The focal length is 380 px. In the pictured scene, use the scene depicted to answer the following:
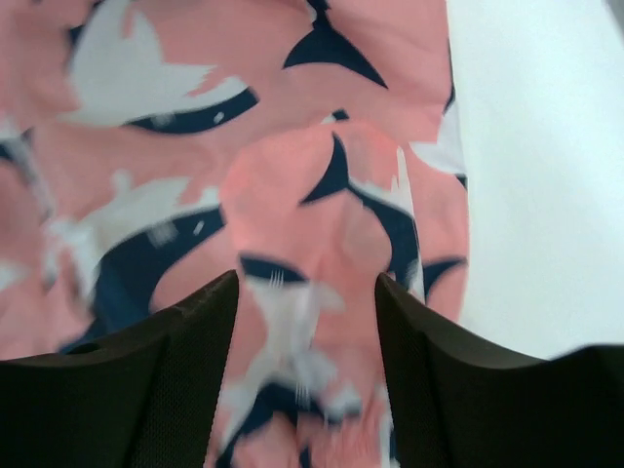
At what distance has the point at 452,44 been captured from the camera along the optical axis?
254 millimetres

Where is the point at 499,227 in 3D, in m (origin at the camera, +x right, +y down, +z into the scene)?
(0.128, -0.003, 0.273)

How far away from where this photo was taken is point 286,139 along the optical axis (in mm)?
223

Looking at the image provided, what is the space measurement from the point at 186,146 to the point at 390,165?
0.12m

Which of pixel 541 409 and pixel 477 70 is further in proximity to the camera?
pixel 477 70

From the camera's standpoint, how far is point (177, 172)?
0.691ft

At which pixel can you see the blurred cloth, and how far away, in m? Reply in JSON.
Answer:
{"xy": [293, 195], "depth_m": 0.225}

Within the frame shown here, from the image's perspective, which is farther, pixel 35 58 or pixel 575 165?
pixel 575 165

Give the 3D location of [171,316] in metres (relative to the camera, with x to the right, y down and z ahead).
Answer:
(-0.039, 0.022, 0.098)

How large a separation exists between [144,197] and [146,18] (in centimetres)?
9.6

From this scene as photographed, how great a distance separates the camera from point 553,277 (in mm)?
284

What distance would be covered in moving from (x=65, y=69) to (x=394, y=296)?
205 millimetres

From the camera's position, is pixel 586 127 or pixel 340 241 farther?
pixel 586 127

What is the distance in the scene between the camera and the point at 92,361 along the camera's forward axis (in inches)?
2.52

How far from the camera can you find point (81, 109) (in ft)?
0.65

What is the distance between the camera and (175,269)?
20.5 centimetres

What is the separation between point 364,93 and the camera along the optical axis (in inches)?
8.96

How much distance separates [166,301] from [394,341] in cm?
13.7
